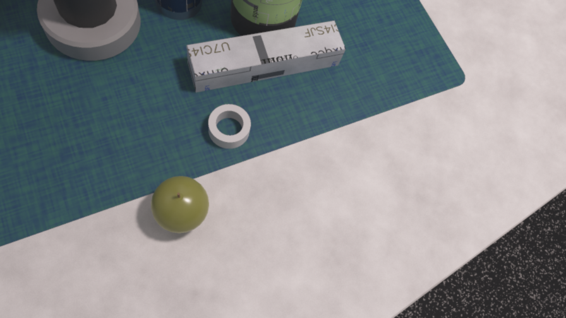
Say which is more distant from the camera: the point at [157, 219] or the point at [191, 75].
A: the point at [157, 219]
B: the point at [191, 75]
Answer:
B
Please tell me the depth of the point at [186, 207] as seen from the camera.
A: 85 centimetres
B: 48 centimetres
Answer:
B
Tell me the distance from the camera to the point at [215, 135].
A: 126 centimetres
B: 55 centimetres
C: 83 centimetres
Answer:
B
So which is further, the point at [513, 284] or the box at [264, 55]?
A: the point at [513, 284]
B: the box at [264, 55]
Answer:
A
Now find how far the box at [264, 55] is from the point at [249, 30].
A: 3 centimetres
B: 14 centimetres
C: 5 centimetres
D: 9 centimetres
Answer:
C
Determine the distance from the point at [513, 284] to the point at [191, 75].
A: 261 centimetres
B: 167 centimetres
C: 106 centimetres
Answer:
C
